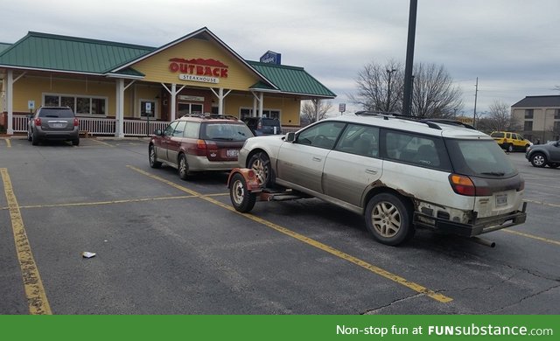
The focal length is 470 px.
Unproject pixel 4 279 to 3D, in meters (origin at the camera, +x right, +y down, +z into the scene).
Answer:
(-2.71, 1.07, 4.63)

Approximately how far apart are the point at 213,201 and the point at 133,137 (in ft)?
64.5

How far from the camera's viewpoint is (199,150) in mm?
10828

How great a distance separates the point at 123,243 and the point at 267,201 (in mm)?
2964

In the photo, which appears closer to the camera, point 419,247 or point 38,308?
point 38,308

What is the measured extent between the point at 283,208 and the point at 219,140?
3.24 metres

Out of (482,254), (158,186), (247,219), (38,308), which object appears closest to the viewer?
(38,308)

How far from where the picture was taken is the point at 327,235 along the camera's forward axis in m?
6.70

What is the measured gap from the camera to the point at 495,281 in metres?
5.11

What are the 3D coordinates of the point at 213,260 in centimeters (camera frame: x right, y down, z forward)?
(-77, 103, 540)

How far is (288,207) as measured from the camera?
8531mm

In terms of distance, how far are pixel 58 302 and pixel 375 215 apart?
157 inches

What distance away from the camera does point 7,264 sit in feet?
16.5

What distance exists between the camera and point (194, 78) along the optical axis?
2827cm

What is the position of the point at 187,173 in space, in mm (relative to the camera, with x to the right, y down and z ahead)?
(-2200, 73, 11227)

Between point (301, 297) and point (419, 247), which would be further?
point (419, 247)

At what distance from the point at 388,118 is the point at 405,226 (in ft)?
5.84

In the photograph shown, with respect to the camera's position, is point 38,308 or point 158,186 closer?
point 38,308

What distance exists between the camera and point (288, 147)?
25.9 ft

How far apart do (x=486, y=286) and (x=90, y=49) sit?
26.2 metres

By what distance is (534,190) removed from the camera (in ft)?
41.8

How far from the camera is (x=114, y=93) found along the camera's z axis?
92.8ft

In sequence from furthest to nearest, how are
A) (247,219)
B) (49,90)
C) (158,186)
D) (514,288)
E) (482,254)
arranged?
(49,90)
(158,186)
(247,219)
(482,254)
(514,288)
